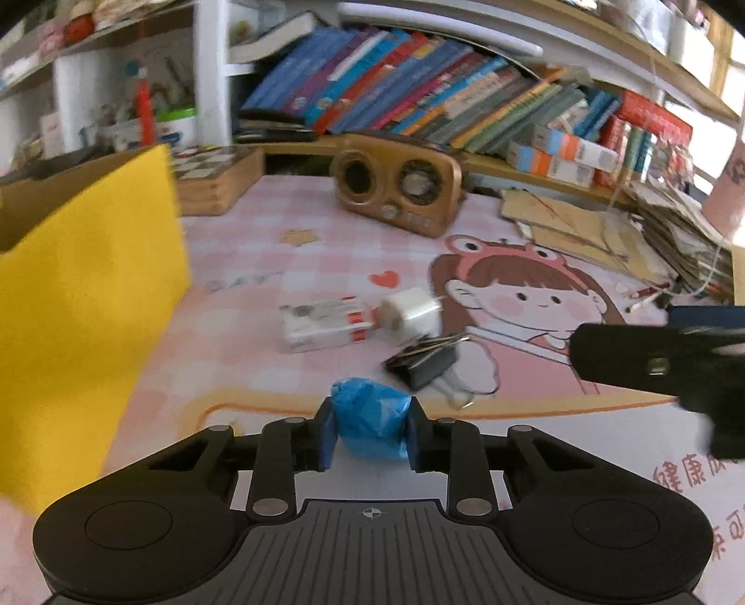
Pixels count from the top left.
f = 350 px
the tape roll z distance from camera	21 centimetres.
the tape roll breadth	4 centimetres.
